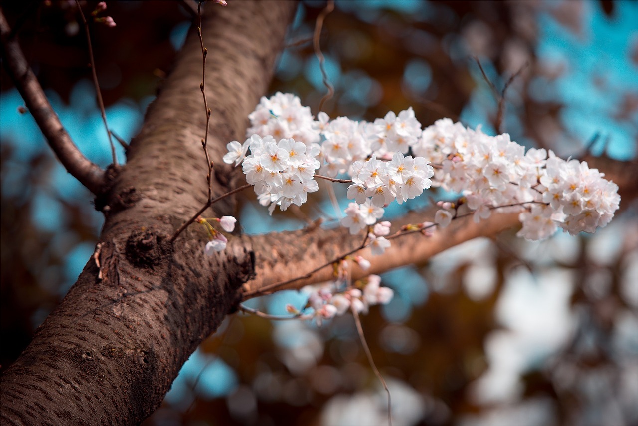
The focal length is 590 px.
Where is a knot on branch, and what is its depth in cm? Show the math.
Position in the image: (147, 248)
Edge pixels: (126, 249), (170, 246)
Size in the image = sqrt((170 - 126)^2 + (249 - 246)^2) = 44 px
Real size ≈ 4.4 cm
Distance from the camera = focal length * real size / size in the image = 590 * 4.4 / 44 = 59.0 cm
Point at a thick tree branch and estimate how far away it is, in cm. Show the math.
Position in the image: (344, 244)
Edge pixels: (244, 284), (516, 223)
Size in the image = sqrt((516 - 244)^2 + (284 - 223)^2) = 279 px
Real size ≈ 36.7 cm
Distance from the camera = focal length * real size / size in the image = 590 * 36.7 / 279 = 77.6 cm
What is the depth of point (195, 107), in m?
0.79
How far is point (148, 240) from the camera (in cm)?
58.8
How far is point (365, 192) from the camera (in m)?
0.56
